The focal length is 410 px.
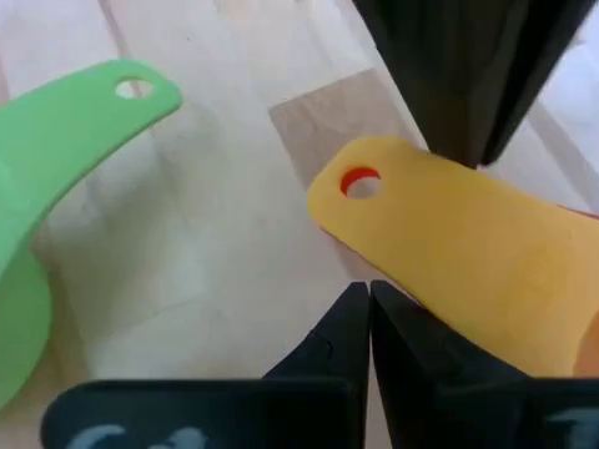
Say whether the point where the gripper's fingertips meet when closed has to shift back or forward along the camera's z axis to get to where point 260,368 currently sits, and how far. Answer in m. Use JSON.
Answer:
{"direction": "forward", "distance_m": 0.019}

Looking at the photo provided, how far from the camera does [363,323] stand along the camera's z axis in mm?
77

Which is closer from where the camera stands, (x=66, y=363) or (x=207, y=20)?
(x=66, y=363)

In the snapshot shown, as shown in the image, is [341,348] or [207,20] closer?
[341,348]

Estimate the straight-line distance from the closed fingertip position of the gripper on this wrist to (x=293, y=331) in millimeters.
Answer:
33

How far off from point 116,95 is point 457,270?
4.37 inches

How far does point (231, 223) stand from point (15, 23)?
0.424ft

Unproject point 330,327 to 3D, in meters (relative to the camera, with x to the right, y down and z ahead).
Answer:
(0.006, 0.020, 0.076)

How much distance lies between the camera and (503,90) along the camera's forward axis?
3.10 inches

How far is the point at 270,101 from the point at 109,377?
0.11 metres

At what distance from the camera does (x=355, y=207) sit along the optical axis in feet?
0.30

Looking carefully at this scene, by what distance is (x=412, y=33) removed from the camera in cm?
6.9

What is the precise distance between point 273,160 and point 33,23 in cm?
12.0

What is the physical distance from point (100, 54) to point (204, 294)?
109 mm

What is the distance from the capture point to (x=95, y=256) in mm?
142

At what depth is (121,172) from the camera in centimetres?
15.2

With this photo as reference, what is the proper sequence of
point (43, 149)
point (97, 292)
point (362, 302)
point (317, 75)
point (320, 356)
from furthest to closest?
point (317, 75) → point (97, 292) → point (43, 149) → point (362, 302) → point (320, 356)

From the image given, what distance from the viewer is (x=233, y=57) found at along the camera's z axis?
165 millimetres

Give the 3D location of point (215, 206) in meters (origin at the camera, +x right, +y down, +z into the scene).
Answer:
(-0.029, -0.006, 0.146)

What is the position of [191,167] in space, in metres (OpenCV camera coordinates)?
(-0.039, -0.021, 0.151)

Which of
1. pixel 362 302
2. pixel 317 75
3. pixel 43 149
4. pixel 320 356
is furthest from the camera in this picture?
pixel 317 75

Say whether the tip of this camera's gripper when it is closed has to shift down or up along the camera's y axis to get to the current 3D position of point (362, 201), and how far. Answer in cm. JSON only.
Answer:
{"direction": "up", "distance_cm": 2.6}

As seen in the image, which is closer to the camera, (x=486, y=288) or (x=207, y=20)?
(x=486, y=288)

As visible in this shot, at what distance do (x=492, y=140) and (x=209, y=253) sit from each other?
0.10 metres

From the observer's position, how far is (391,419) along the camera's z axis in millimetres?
85

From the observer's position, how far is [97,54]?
0.555 ft

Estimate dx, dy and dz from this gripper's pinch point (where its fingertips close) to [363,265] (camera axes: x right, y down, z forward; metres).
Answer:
(0.003, -0.007, 0.028)
